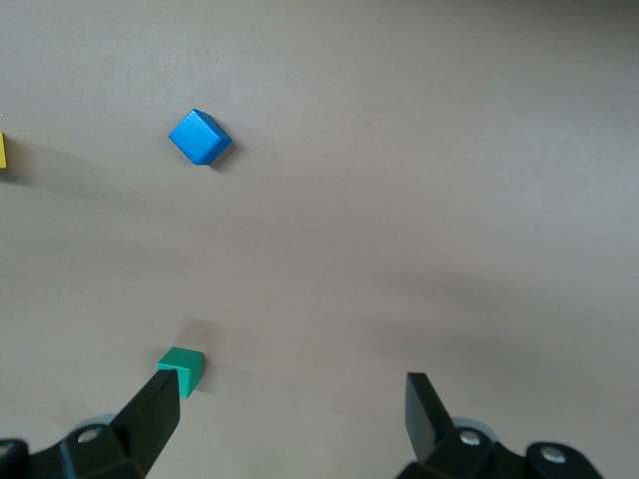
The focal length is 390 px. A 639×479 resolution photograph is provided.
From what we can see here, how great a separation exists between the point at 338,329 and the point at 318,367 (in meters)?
0.070

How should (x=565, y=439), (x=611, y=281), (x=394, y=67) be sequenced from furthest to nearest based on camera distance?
(x=565, y=439) > (x=611, y=281) > (x=394, y=67)

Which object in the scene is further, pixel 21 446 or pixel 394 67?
pixel 394 67

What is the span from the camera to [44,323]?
1.940ft

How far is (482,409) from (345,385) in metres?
0.211

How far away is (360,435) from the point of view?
0.603m

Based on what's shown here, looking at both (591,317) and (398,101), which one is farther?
(591,317)

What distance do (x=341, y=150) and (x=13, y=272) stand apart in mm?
524

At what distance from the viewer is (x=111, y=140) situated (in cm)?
53.1

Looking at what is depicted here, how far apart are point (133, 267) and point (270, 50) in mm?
363

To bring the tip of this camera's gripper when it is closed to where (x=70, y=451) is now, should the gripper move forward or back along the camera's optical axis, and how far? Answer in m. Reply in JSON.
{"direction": "back", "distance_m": 0.063}

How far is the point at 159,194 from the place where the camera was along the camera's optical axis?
1.781 ft

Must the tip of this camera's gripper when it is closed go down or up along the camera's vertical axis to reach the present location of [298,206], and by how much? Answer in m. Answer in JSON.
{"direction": "up", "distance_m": 0.108}

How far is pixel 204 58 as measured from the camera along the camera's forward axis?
504 millimetres

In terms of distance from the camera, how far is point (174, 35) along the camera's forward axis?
1.641ft

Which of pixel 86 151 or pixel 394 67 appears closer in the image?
pixel 394 67

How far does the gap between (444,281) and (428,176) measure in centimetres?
15.1

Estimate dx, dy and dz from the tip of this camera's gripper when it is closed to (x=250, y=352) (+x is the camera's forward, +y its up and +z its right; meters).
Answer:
(0.421, -0.110, -0.098)

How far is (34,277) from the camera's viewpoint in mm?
577

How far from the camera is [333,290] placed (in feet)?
1.831

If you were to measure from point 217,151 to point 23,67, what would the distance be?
0.951 feet

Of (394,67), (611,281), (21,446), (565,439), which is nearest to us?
(21,446)

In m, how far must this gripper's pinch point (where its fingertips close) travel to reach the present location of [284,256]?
0.392

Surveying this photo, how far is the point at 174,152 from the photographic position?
530 mm

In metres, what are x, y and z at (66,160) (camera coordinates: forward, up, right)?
(0.540, 0.114, -0.360)

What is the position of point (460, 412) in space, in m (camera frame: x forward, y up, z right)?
(0.587, -0.263, 0.212)

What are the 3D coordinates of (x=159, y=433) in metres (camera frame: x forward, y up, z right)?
(0.134, -0.067, -0.057)
